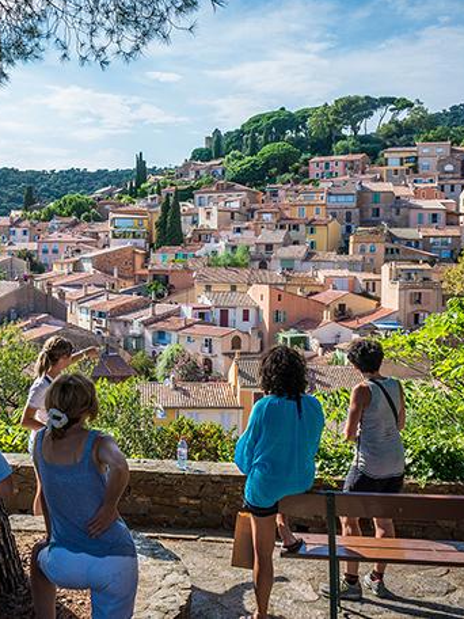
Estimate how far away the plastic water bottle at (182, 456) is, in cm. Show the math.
Endpoints: (182, 437), (182, 471)
Physical size ≈ 24.7 cm
Size in the image = 471 − 437 = 34 px
Focal length ≈ 690 px
Depth = focal length × physical size / size in the image = 690 × 24.7 / 34 = 501.3 cm
